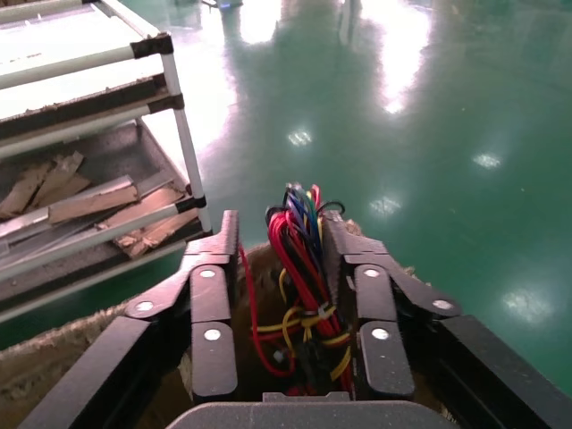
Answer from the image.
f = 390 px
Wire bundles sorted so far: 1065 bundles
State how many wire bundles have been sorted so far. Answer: So far, 1065 wire bundles have been sorted.
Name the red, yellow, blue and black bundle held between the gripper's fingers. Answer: A bundle of electrical wires.
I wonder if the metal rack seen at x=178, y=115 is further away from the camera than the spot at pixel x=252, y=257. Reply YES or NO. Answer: YES.
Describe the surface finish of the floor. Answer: The floor is smooth and glossy, with bright patches of reflected light.
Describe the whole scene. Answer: A dark two-fingered gripper holds a bundle of colorful wires above what looks like a brown container with rough edges. A rack with pale tubular rails stands on the left, with torn brown pieces on its lower shelf. The floor is green and shiny, with bright lights reflected in it.
